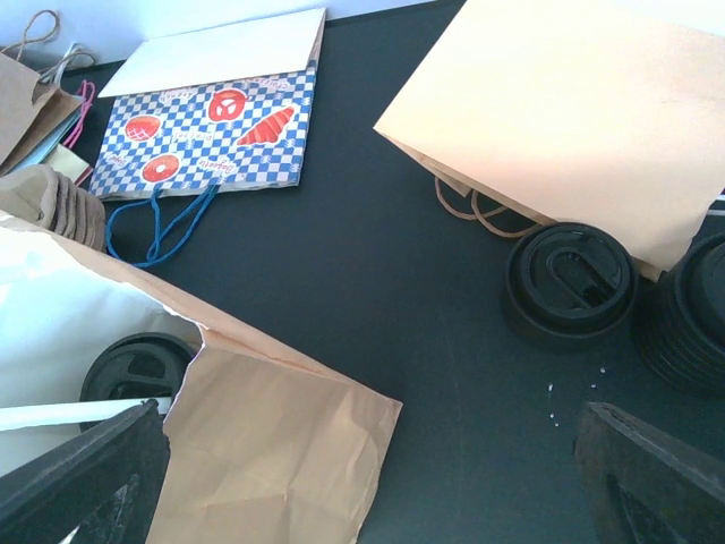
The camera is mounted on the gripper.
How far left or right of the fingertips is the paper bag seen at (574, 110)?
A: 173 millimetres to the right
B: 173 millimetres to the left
A
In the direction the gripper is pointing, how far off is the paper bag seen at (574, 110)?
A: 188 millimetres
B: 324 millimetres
B
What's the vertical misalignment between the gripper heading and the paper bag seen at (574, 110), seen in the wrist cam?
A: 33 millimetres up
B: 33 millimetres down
A
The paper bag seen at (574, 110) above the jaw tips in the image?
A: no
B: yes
B
